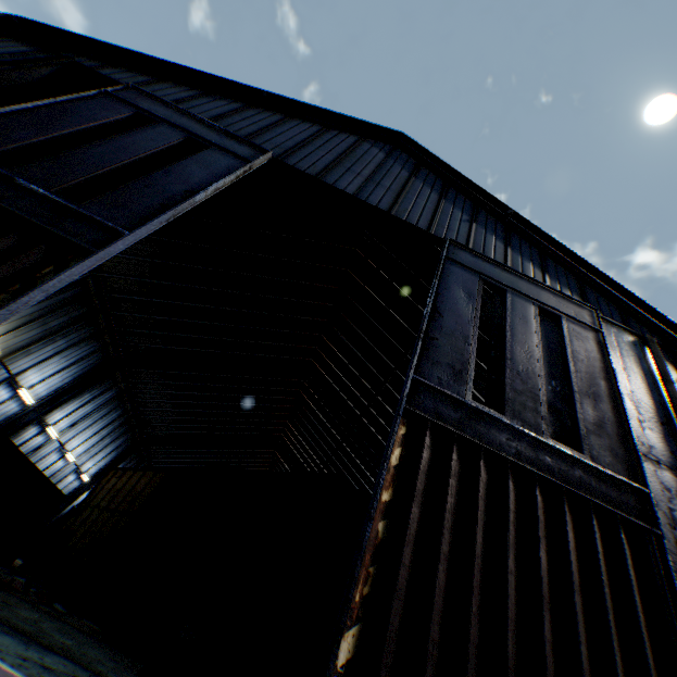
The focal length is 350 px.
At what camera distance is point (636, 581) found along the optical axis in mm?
5039

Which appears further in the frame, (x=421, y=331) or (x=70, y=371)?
(x=70, y=371)

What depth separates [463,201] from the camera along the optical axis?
12500 mm

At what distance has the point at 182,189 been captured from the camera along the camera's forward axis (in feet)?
25.5

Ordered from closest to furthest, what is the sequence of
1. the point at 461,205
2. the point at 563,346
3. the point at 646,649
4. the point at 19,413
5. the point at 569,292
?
the point at 646,649
the point at 563,346
the point at 569,292
the point at 461,205
the point at 19,413

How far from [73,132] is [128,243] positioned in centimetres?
412

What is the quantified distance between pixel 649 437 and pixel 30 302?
37.7ft

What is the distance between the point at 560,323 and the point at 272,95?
1235 centimetres

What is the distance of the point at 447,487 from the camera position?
503 centimetres

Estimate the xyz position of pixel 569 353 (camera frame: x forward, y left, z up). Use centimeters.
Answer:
(808, -540, -36)

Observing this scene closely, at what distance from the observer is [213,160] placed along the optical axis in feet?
29.4

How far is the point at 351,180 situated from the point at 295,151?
6.74ft

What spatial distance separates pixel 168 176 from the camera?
793cm

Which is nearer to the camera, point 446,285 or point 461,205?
point 446,285

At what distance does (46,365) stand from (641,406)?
25.3 meters

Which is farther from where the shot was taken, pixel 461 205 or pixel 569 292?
pixel 461 205

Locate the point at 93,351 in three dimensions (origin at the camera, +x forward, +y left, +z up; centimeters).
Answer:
(2116, 1484, -80)

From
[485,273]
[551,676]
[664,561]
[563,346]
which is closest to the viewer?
[551,676]

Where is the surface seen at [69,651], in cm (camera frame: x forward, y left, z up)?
(514, 398, -463)

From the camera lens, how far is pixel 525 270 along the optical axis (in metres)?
10.5

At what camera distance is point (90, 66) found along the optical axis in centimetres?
1064

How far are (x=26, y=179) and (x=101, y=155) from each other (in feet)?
5.51

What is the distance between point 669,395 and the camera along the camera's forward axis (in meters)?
8.21
